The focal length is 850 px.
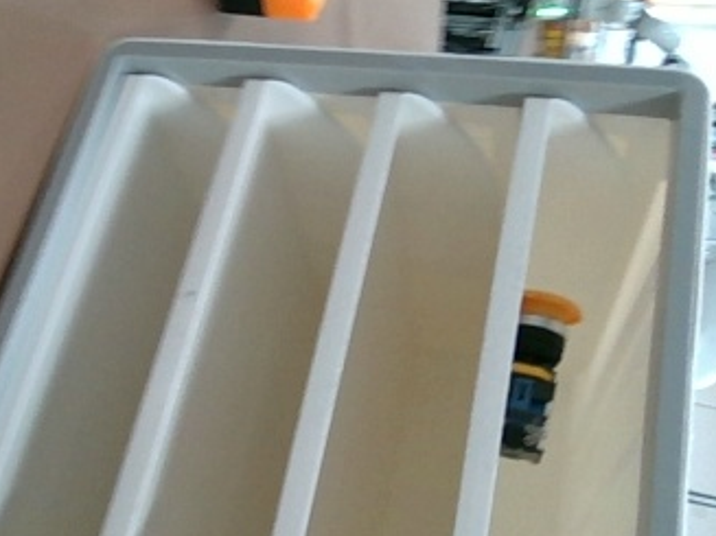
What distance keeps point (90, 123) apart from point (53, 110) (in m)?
0.020

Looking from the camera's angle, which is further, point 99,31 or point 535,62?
point 99,31

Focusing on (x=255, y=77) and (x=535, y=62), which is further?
(x=255, y=77)

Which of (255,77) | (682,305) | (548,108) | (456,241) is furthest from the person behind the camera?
(456,241)

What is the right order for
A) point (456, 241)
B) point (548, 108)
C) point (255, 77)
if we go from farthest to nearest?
1. point (456, 241)
2. point (255, 77)
3. point (548, 108)

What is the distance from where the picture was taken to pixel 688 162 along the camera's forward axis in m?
0.369

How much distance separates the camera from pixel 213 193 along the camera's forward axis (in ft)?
1.280

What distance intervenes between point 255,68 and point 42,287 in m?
0.149

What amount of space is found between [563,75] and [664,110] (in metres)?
0.047

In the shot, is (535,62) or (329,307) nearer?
(329,307)

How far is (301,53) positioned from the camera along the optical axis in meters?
0.418

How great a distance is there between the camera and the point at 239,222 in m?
0.397

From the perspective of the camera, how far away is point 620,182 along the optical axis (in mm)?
432

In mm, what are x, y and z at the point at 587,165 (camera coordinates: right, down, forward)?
(109, -49, 424)

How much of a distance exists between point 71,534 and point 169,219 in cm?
18.2

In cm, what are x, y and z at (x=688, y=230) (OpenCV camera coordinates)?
(13.2, -1.4, 35.5)

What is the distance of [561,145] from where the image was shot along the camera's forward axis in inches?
16.28

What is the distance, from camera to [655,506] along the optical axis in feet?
1.004

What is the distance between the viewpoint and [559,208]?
453 millimetres

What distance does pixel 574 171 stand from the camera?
0.428m

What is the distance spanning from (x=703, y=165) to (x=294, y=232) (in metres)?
0.218

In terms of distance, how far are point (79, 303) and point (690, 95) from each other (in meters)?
0.289

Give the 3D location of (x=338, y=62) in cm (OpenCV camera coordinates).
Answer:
(-1.0, -9.8, 41.3)
